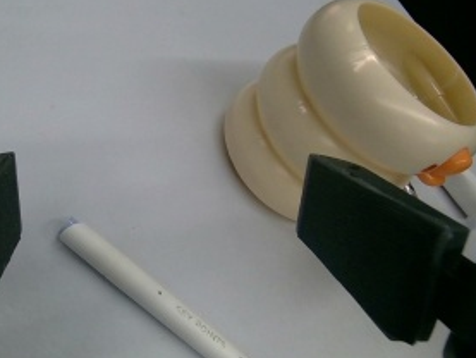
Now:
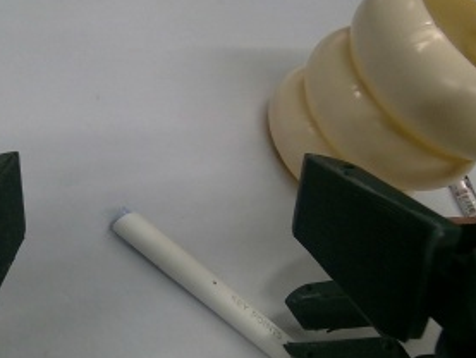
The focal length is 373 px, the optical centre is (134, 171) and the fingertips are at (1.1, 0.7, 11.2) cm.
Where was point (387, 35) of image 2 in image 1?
[328, 54]
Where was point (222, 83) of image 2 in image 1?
[180, 95]
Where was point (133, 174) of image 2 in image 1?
[84, 184]
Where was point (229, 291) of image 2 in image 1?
[174, 301]
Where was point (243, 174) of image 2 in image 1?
[197, 185]
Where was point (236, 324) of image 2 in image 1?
[181, 334]
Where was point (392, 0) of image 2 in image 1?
[334, 21]
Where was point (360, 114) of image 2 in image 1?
[305, 128]
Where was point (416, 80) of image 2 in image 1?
[353, 98]
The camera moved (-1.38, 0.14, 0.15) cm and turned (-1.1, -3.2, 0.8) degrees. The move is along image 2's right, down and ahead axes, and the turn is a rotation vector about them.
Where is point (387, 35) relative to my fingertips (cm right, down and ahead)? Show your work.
Same point in image 1: (328, 54)
Lens distortion: small
With the camera's turn undone = (328, 54) rotated by (1.1, 3.2, -0.8) degrees = (355, 39)
Parallax in x = 355 − 387 = -32 px
Pixels from centre = 355 − 134 = 221 px
Depth = (focal length × move right − pixels from centre × move ahead) ÷ parallax = (373 × (-1.38) − 221 × 0.15) ÷ (-32) = (-514.74 − 33.15) ÷ (-32) = -547.89 ÷ (-32) = 17.1 cm
Right of the camera ≈ 11.8 cm
Down from the camera ≈ -6.3 cm
Offset = (right, down, depth) − fingertips = (11.8, -6.3, 17.1) − (1.1, 0.7, 11.2) = (10.7, -7.0, 5.9) cm
Would the fingertips close on that exact spot? no
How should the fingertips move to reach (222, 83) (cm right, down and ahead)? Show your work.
Same point in image 1: (180, 95)
Lens distortion: small
With the camera's turn undone = (180, 95) rotated by (1.1, 3.2, -0.8) degrees = (200, 86)
Parallax in x = 200 − 222 = -22 px
Pixels from centre = 200 − 134 = 66 px
Depth = (focal length × move right − pixels from centre × move ahead) ÷ parallax = (373 × (-1.38) − 66 × 0.15) ÷ (-22) = (-514.74 − 9.9) ÷ (-22) = -524.64 ÷ (-22) = 23.8 cm
Right of the camera = (x − centre x) × depth ÷ focal length = (222 − 134) × 23.8 ÷ 373 = 5.6 cm
Down from the camera = (y − centre y) × depth ÷ focal length = (83 − 171) × 23.8 ÷ 373 = -5.6 cm
Offset = (right, down, depth) − fingertips = (5.6, -5.6, 23.8) − (1.1, 0.7, 11.2) = (4.5, -6.3, 12.6) cm
Would the fingertips close on that exact spot? no
